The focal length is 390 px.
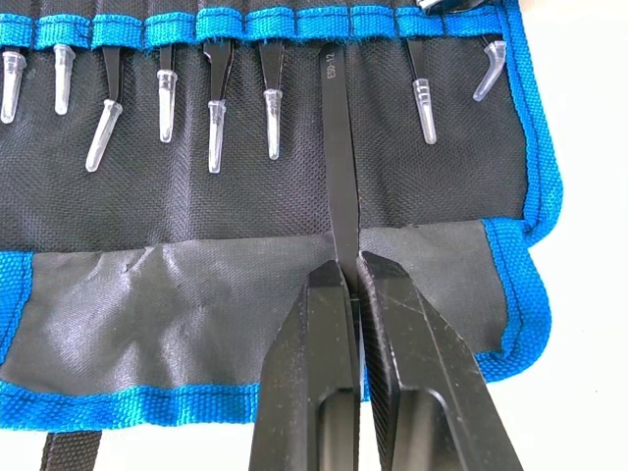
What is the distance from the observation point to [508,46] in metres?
0.145

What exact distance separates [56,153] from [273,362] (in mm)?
114

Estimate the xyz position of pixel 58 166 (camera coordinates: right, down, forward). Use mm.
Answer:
(-85, -23, 128)

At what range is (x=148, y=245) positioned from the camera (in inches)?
4.78

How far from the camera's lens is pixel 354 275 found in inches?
3.82

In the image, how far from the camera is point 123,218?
0.124 m

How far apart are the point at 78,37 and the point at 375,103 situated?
10.9cm

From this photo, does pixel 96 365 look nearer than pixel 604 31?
Yes

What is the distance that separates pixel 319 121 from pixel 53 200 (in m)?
0.091

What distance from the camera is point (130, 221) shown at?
124 mm

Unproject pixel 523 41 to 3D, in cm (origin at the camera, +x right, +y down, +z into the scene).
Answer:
(7.9, -7.2, 14.4)

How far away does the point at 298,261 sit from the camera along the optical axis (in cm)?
11.8

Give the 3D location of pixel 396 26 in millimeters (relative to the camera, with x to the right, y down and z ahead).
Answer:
(31, -78, 144)

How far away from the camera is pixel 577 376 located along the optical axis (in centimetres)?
11.2

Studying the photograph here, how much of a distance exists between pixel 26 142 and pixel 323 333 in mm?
126

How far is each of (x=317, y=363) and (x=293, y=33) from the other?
0.402ft

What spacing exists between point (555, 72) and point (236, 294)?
137 mm

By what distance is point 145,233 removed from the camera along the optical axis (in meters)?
0.123

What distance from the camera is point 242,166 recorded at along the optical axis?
0.130 meters
